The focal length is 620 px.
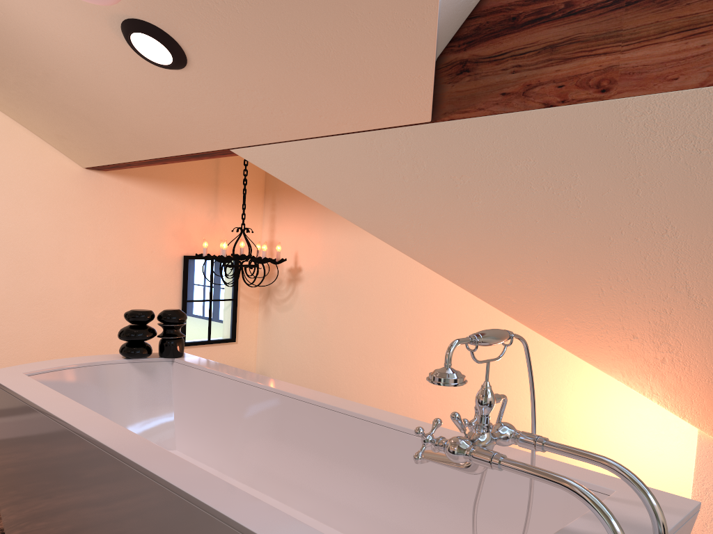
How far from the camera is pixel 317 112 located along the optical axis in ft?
6.94

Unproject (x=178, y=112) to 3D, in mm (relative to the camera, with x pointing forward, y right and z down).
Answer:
(2540, -732, -736)

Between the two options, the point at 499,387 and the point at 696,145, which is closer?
the point at 696,145

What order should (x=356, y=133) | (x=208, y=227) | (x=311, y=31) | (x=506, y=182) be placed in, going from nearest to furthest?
(x=311, y=31)
(x=506, y=182)
(x=356, y=133)
(x=208, y=227)

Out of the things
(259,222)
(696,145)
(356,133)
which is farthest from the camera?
(259,222)

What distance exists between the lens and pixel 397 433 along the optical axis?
178 cm

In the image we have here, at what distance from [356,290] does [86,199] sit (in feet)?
5.70

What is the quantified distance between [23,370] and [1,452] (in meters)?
0.31

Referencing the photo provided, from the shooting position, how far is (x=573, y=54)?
160 centimetres

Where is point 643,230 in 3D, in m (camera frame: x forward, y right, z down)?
(1.70, 0.79, -0.17)

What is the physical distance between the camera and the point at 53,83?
2759 mm

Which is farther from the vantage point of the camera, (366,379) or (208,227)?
(208,227)

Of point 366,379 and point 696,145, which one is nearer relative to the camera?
point 696,145

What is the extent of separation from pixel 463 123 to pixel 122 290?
281 centimetres

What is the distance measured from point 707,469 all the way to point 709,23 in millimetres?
1478

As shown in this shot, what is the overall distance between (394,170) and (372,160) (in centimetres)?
9

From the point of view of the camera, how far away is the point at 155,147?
296 cm

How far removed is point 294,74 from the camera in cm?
198

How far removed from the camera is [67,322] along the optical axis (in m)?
3.71

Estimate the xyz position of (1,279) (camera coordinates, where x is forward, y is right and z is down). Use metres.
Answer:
(3.43, -1.97, -0.07)

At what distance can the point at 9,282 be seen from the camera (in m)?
3.46

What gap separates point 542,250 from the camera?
1971mm

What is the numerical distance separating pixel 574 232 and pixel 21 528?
1.99 m
